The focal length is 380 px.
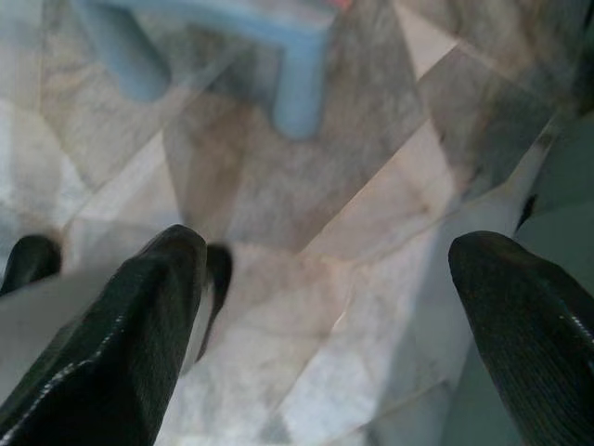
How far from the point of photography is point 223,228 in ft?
2.12

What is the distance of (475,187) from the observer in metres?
0.71

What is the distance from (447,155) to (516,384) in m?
0.69

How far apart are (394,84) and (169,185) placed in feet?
1.46

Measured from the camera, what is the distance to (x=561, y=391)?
6.1 centimetres

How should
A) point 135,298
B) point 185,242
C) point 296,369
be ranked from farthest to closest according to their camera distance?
point 296,369 → point 185,242 → point 135,298

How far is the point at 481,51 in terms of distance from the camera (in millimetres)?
742

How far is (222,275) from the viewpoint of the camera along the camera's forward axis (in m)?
0.63

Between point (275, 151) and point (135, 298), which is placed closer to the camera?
point (135, 298)

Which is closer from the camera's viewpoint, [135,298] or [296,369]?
[135,298]

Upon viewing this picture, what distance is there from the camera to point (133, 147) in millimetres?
640

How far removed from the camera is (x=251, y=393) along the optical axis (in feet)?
2.09

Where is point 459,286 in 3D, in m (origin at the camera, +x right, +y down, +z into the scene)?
(0.042, 0.017, 0.098)

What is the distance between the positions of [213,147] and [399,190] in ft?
1.11

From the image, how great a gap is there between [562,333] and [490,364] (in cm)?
2.6

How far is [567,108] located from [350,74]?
0.49m

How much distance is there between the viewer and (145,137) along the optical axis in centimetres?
64.2

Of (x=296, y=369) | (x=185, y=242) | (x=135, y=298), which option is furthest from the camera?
(x=296, y=369)

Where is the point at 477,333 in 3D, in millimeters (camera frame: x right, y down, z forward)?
(42, 26, 89)

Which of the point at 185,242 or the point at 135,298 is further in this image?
the point at 185,242

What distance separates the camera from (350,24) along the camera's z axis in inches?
27.29

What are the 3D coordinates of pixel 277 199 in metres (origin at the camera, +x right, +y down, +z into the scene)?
(-0.033, -0.037, 0.657)
